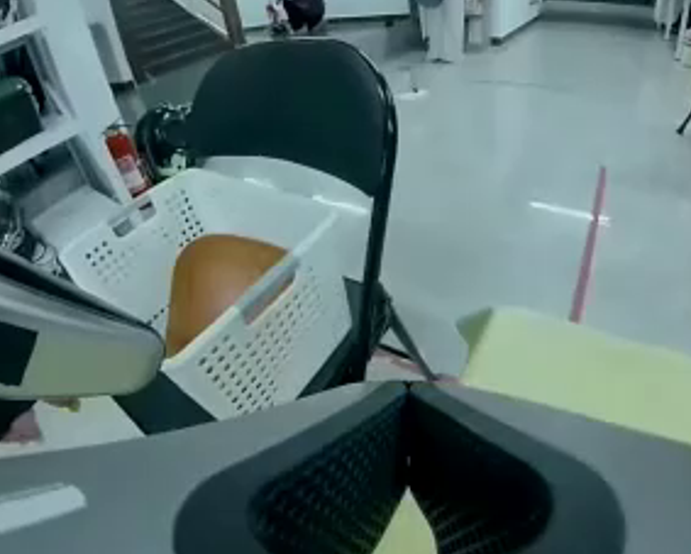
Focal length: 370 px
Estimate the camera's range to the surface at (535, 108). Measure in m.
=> 1.931 metres.
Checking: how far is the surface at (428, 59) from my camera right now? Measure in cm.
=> The surface at (428, 59) sits about 308.7 centimetres away.
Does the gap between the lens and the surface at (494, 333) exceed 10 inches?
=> yes
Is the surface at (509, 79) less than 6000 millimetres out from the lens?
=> yes
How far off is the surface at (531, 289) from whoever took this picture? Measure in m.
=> Estimated at 1.039 metres.
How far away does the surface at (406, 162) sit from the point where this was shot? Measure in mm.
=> It's 1730 millimetres away.
